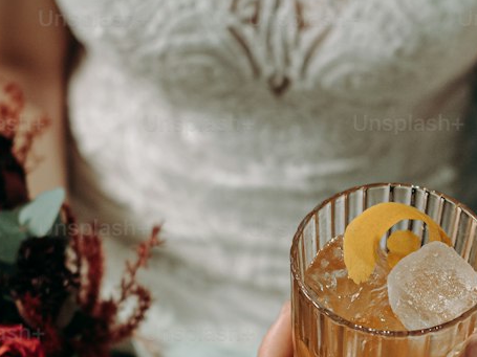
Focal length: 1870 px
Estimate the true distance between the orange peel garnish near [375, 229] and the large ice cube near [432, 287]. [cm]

approximately 3.5 cm

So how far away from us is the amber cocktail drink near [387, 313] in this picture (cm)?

approximately 78.6 cm

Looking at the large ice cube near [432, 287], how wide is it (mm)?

approximately 38 mm

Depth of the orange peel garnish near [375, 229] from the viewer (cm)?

approximately 76.5 cm

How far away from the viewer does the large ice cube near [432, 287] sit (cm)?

approximately 77.8 cm

